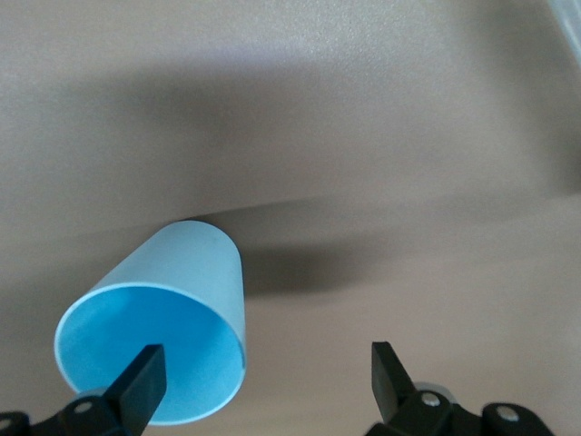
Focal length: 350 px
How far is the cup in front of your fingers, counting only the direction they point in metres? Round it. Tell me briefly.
The cup is 0.04 meters ahead.

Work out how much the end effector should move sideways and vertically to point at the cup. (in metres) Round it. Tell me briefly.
Shift 0.08 meters left and 0.00 meters up.

